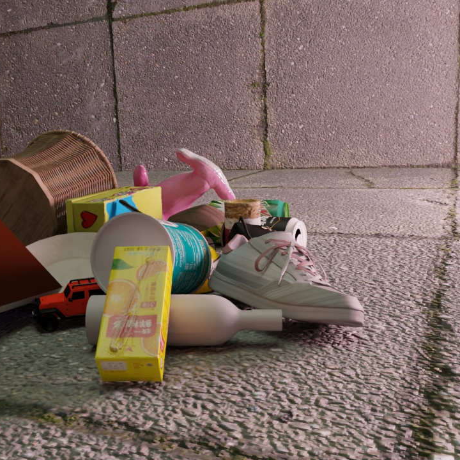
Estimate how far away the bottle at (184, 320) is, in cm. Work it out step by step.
Edges: (84, 320), (282, 320)
True size ≈ 20.2 cm
Size in pixels = 282 − 84 = 198 px
Focal length ≈ 590 px
Distance = focal length × true size / size in pixels = 590 × 20.2 / 198 = 60.2 cm
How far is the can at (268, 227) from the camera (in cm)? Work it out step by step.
Edges: (222, 230), (306, 231)
True size ≈ 13.8 cm
Size in pixels = √((306 − 222)² + (231 − 230)²) = 84 px
Distance = focal length × true size / size in pixels = 590 × 13.8 / 84 = 96.9 cm
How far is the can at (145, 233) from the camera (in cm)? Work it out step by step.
Edges: (90, 257), (215, 263)
True size ≈ 15.0 cm
Size in pixels = √((215 − 90)² + (263 − 257)²) = 125 px
Distance = focal length × true size / size in pixels = 590 × 15.0 / 125 = 70.8 cm
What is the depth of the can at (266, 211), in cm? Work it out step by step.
Edges: (208, 204), (288, 205)
True size ≈ 14.8 cm
Size in pixels = √((288 − 208)² + (205 − 204)²) = 80 px
Distance = focal length × true size / size in pixels = 590 × 14.8 / 80 = 109.2 cm
